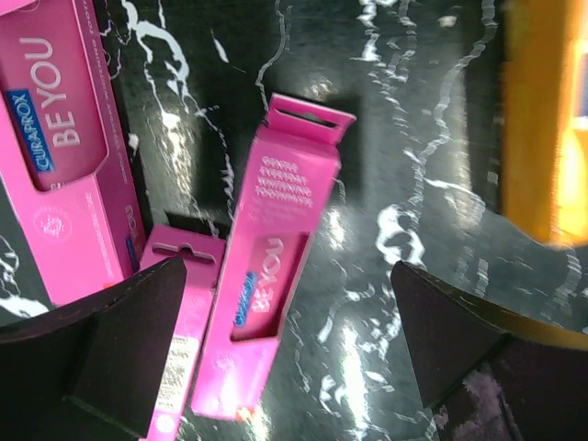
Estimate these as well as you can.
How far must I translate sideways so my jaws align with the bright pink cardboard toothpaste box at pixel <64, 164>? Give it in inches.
left: 3.7
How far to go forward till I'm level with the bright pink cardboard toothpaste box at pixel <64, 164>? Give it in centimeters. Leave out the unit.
3.1
